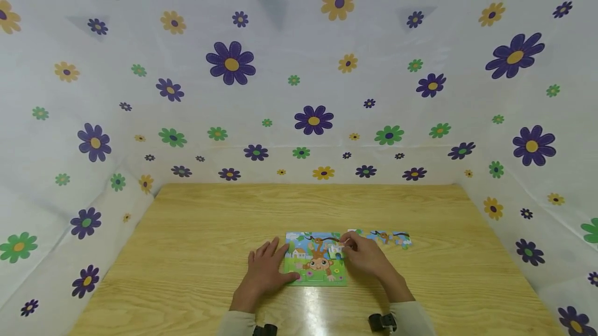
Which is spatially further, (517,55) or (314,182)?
(314,182)

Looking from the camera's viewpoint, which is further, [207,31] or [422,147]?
[422,147]

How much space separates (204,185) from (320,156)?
0.409m

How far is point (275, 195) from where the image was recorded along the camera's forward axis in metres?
0.745

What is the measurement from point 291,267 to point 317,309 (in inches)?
4.41

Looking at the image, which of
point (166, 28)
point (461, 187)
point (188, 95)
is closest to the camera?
point (166, 28)

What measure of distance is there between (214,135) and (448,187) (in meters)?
0.731

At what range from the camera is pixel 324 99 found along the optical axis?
1.787 feet

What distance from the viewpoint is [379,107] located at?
1.812 ft

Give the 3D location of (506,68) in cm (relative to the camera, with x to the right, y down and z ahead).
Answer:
(43.6, -23.2, 48.1)

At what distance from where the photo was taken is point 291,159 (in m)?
0.694

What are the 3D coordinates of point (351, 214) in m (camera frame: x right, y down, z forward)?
(0.158, 0.153, 0.678)

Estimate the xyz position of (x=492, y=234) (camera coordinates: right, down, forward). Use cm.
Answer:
(51.6, 19.7, 61.0)

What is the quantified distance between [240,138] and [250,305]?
43.5cm

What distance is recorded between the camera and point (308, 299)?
1.655ft

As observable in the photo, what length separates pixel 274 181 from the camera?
768 mm

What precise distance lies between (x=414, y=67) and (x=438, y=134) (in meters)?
0.220

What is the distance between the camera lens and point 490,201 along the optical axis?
0.616 m

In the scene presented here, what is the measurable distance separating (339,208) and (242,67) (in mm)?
493

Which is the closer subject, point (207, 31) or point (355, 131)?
point (207, 31)

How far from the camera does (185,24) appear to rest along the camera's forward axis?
1.387 ft

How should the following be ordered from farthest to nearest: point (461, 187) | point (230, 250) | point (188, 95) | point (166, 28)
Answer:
point (461, 187), point (230, 250), point (188, 95), point (166, 28)

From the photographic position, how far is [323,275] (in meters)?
0.544
